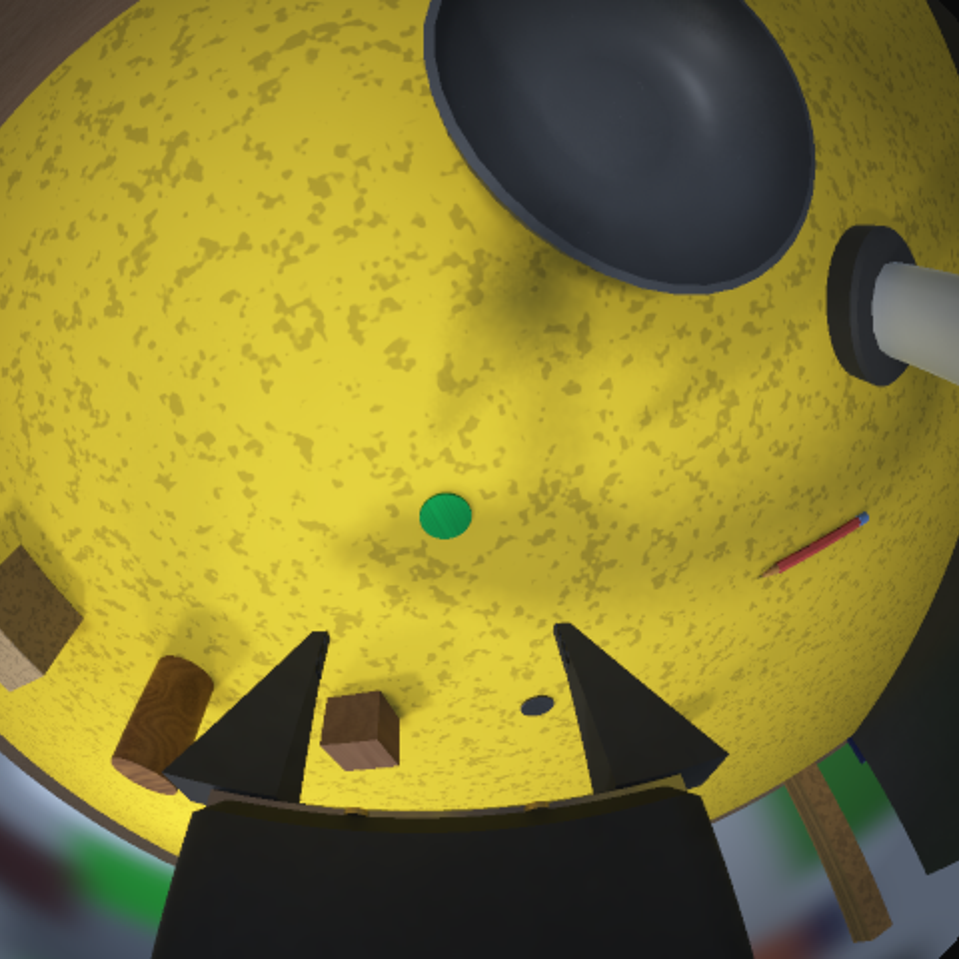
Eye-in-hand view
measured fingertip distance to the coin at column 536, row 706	0.170 m.
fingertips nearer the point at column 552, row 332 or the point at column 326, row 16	The point at column 552, row 332.
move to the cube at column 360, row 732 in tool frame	0.043 m to the left, 0.121 m down, 0.035 m forward.
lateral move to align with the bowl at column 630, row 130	0.072 m to the right.
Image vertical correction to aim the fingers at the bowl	Up.
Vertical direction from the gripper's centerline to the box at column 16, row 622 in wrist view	Down.
